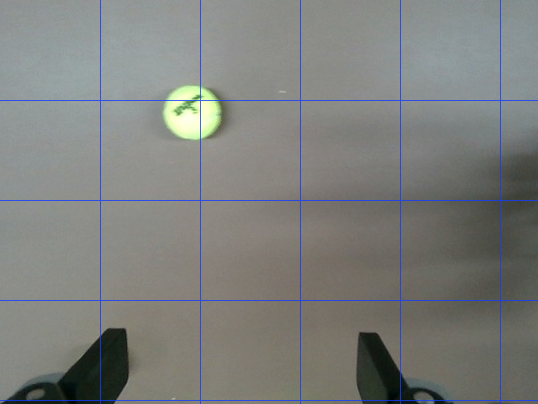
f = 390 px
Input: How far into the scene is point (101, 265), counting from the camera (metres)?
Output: Depth: 0.586 meters.
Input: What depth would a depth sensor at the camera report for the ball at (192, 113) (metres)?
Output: It's 0.479 meters away.
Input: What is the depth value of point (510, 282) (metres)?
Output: Roughly 0.631 meters from the viewpoint.
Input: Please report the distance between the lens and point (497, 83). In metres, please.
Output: Close to 0.549 meters.
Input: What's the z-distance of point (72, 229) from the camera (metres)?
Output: 0.569 meters.
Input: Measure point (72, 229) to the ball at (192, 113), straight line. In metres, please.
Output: Roughly 0.260 meters in a straight line.
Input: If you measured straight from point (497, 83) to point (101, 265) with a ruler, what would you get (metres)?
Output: About 0.631 meters apart.
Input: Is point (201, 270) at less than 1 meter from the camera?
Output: Yes
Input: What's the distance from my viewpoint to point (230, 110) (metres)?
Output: About 0.539 meters.
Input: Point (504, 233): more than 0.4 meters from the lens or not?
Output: Yes
